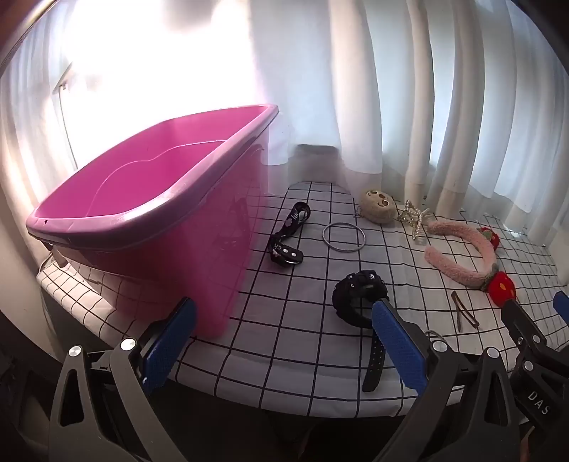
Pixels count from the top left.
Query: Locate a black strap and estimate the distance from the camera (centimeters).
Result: (x=288, y=234), 35 cm
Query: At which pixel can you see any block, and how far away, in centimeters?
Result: Not in this picture.
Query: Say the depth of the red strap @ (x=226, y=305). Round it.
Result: Red strap not found.
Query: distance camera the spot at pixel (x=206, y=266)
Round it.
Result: Around 16 cm.
